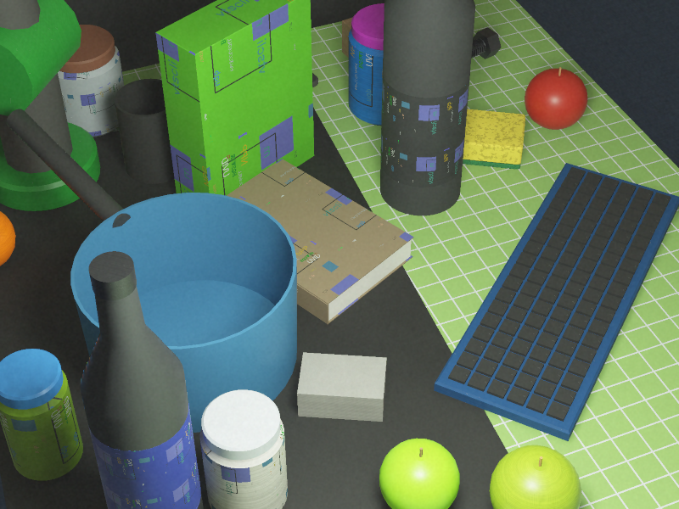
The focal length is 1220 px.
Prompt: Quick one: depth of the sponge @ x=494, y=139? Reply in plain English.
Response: The distance from the camera to the sponge @ x=494, y=139 is 1.35 metres.

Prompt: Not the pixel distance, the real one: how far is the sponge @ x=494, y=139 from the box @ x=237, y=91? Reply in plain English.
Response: The direct distance between the sponge @ x=494, y=139 and the box @ x=237, y=91 works out to 0.30 metres.

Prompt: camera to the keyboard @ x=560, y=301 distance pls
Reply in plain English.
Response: In this image, the depth of the keyboard @ x=560, y=301 is roughly 1.18 metres.

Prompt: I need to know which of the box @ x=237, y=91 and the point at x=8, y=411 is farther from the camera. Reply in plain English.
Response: When the box @ x=237, y=91 and the point at x=8, y=411 are compared by camera distance, the farther is the box @ x=237, y=91.

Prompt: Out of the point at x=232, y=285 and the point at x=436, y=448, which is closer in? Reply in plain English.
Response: Comparing the point at x=232, y=285 with the point at x=436, y=448, the nearer to the camera is the point at x=436, y=448.

